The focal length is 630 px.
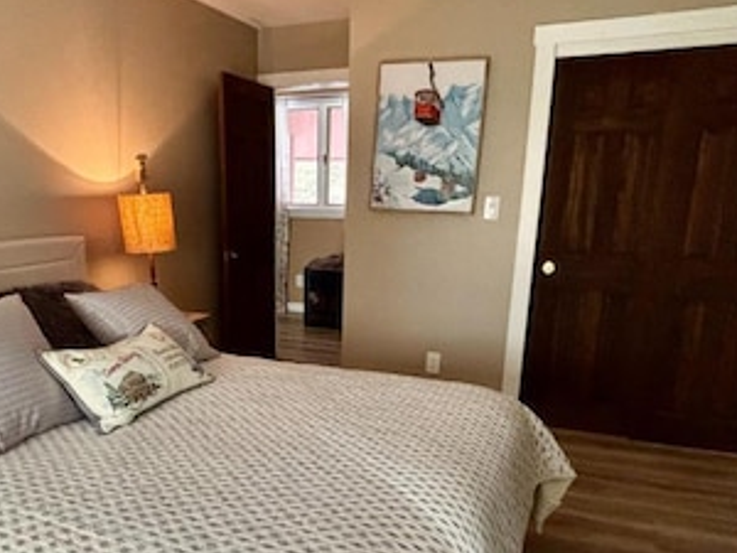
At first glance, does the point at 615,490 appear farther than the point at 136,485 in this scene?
Yes

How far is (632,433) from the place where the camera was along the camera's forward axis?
3489 mm

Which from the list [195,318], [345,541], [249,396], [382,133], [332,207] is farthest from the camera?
[332,207]

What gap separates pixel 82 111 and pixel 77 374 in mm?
1673

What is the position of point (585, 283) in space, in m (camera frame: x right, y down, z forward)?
(1.11, 0.07, 3.47)

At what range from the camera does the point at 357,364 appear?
388 centimetres

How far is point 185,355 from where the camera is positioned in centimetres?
221

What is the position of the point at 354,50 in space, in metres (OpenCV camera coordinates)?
(-0.11, -1.20, 3.67)

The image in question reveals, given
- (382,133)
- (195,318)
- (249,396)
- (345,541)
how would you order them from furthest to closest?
(382,133)
(195,318)
(249,396)
(345,541)

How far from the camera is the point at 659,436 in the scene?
136 inches

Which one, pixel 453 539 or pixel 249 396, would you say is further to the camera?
pixel 249 396

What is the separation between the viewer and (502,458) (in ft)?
5.64

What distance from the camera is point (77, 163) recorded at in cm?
294

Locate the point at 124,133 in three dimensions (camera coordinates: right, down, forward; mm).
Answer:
(-1273, -710, 3239)

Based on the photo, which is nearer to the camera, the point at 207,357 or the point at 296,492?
the point at 296,492

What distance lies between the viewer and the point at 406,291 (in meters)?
3.73

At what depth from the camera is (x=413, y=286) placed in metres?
3.72

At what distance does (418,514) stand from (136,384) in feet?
3.25

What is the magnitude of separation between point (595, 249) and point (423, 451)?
2138mm

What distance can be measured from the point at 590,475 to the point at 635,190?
1.41m

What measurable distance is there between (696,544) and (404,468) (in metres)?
1.57

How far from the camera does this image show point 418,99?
358cm

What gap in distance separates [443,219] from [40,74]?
83.3 inches
